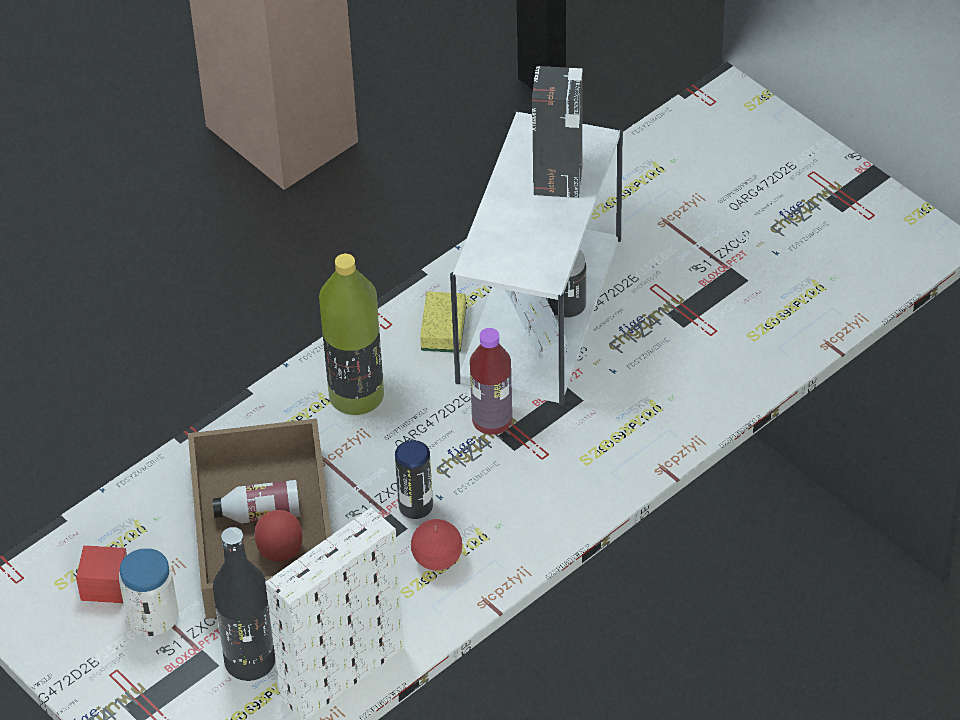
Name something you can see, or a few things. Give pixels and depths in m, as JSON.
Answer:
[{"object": "bottle", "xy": [257, 501], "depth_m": 4.603}]

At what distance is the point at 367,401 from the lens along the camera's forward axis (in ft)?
15.626

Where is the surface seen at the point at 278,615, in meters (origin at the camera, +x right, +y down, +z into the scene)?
(-0.282, 0.357, 4.245)

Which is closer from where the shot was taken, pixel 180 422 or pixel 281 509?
pixel 281 509

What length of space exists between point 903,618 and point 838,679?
0.187 meters

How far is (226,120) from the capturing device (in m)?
6.404

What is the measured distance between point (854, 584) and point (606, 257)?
1040 millimetres

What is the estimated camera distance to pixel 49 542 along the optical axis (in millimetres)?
4631

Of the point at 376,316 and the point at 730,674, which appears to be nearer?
the point at 376,316

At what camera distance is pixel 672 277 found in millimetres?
4954

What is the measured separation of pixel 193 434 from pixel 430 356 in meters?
0.425

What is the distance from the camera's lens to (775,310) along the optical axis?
490.2 centimetres

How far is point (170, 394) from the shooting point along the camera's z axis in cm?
601.8

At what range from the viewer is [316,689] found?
14.358 ft

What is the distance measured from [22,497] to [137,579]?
58.37 inches

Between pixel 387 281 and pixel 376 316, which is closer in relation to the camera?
pixel 376 316

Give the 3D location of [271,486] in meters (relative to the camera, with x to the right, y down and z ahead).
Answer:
(-0.317, 0.192, 4.617)

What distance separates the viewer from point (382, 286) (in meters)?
6.192
